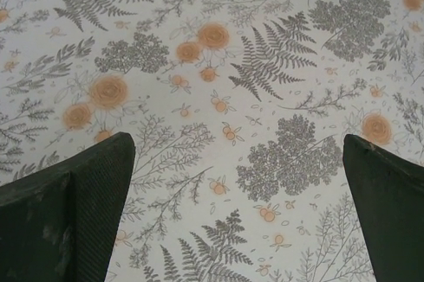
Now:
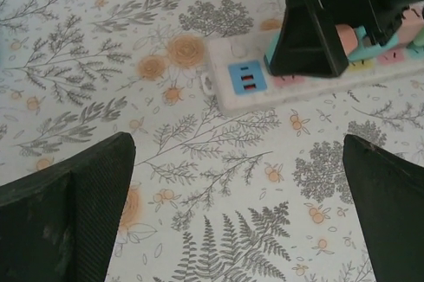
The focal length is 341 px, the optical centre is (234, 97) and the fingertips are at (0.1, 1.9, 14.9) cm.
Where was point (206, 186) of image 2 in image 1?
[156, 216]
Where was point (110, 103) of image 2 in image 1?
[41, 161]
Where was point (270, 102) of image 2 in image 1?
[201, 120]
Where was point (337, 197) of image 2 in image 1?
[283, 192]
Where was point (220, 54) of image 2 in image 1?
[143, 86]
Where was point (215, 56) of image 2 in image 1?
[138, 90]
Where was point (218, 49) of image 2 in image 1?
[140, 82]
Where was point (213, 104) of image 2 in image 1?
[146, 136]
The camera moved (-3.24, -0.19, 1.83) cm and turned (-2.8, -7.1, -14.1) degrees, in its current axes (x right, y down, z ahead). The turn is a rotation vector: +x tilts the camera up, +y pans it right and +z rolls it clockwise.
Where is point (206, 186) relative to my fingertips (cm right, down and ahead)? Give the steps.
Match in image 1: (156, 216)
Lens distortion: small
With the camera's turn undone = (156, 216) rotated by (2.8, 7.1, 14.1) degrees = (176, 179)
Disparity in x = 176 - 206 = -30 px
Pixels from centre = 176 - 234 = -58 px
Depth = (focal length × move right - pixels from centre × move ahead) / disparity = (341 × (-3.24) - (-58) × 1.83) / (-30) = (-1104.84 - (-106.14)) / (-30) = -998.7 / (-30) = 33.3 cm
Right of the camera = (x - centre x) × depth / focal length = (206 - 234) × 33.3 / 341 = -2.7 cm
Down from the camera = (y - centre y) × depth / focal length = (186 - 97) × 33.3 / 341 = 8.7 cm
Offset = (right, down, depth) - fingertips = (-2.7, 8.7, 33.3) - (0.1, 1.9, 14.9) = (-2.8, 6.8, 18.4) cm
Is that point where the fingertips would close? no
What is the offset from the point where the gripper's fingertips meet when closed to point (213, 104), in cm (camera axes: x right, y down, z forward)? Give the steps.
Match in image 1: (146, 136)
Lens distortion: small
With the camera's turn undone = (146, 136) rotated by (2.8, 7.1, 14.1) degrees = (185, 102)
Disparity in x = 185 - 213 = -28 px
Pixels from centre = 185 - 234 = -49 px
Depth = (focal length × move right - pixels from centre × move ahead) / disparity = (341 × (-3.24) - (-49) × 1.83) / (-28) = (-1104.84 - (-89.67)) / (-28) = -1015.17 / (-28) = 36.3 cm
Right of the camera = (x - centre x) × depth / focal length = (213 - 234) × 36.3 / 341 = -2.2 cm
Down from the camera = (y - centre y) × depth / focal length = (104 - 97) × 36.3 / 341 = 0.7 cm
Offset = (right, down, depth) - fingertips = (-2.2, 0.7, 36.3) - (0.1, 1.9, 14.9) = (-2.3, -1.2, 21.4) cm
Is that point where the fingertips would close? no
